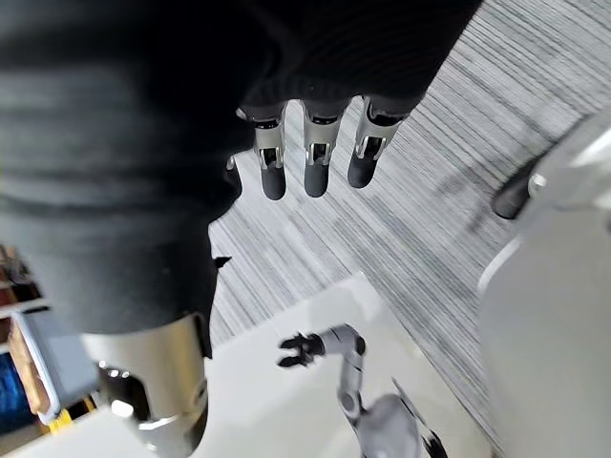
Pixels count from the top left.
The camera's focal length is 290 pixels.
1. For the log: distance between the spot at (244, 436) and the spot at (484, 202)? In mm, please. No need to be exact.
Roughly 519 mm.
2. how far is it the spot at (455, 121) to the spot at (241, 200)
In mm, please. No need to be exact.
Roughly 560 mm.
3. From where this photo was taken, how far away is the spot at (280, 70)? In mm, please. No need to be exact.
Roughly 55 mm.
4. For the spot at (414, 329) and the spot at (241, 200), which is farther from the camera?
The spot at (241, 200).
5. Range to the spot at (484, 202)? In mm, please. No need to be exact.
Roughly 511 mm.
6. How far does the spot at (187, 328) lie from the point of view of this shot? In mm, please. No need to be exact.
Roughly 64 mm.
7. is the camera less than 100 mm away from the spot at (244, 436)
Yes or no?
No.
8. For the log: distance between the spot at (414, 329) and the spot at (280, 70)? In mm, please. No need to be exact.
Roughly 649 mm.
